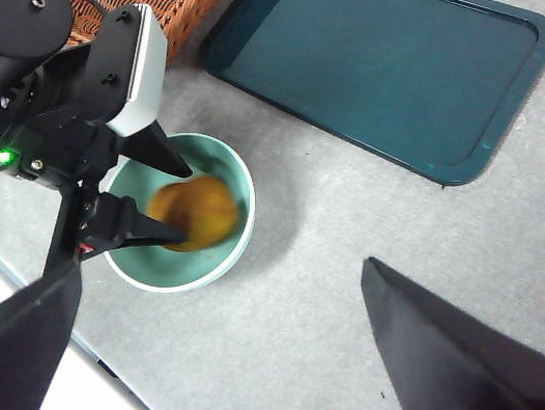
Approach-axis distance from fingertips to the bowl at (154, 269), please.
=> roughly 19.2 centimetres
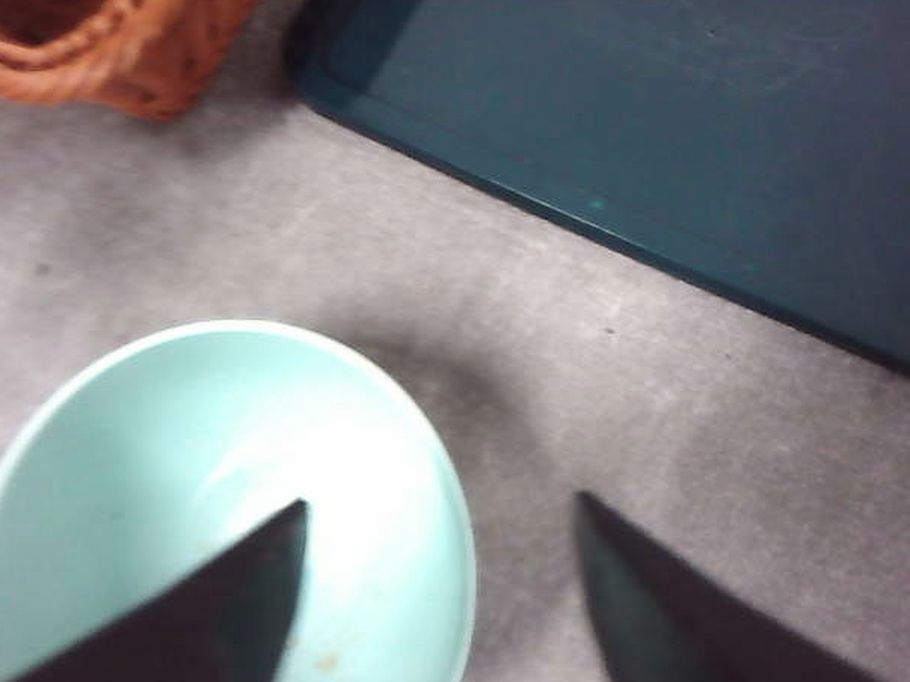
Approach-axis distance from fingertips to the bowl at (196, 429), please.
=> roughly 7.4 centimetres
